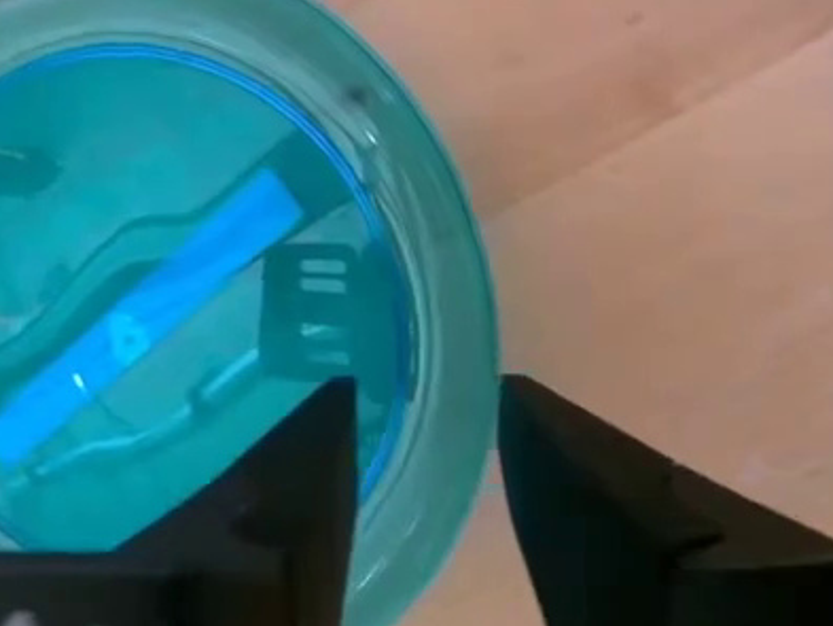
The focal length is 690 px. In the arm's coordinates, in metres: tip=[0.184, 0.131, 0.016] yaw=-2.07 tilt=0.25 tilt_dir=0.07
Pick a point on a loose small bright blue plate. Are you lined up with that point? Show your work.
Loose small bright blue plate: at (128, 255)
Spot straight below the gripper: (430, 372)
Error right in the image ≈ -0.063 m
Error up in the image ≈ 0.022 m
Image right, in the arm's axes = (cos(yaw), sin(yaw)) = (cos(-2.07), sin(-2.07)) = (-0.479, -0.878)
Image up, in the arm's axes = (-sin(yaw), cos(yaw)) = (0.878, -0.479)
Move = error right × image right + error up × image up = -0.063 × (-0.479, -0.878) + 0.022 × (0.878, -0.479) = (0.049, 0.045) m
Goal = tip + move = (0.184, 0.131) + (0.049, 0.045) = (0.233, 0.176) m
Distance to move = √(0.049² + 0.045²) = 0.067 m
Lined up (within 0.02 m)? 0.067 ≥ 0.02, so no
